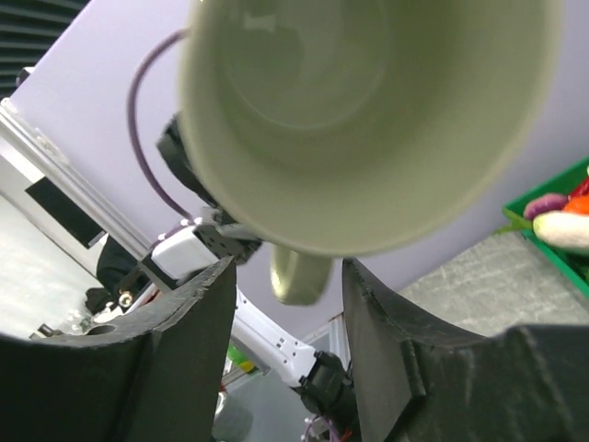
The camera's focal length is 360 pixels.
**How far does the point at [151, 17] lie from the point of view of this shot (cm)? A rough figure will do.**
70 cm.

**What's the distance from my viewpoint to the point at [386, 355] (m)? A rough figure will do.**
0.07 m.

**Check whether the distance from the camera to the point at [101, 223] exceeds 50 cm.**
Yes.

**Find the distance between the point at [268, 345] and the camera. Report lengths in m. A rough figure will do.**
0.57 m.

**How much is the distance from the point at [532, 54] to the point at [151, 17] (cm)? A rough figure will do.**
79 cm.

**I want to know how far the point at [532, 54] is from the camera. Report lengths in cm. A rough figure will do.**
9 cm.

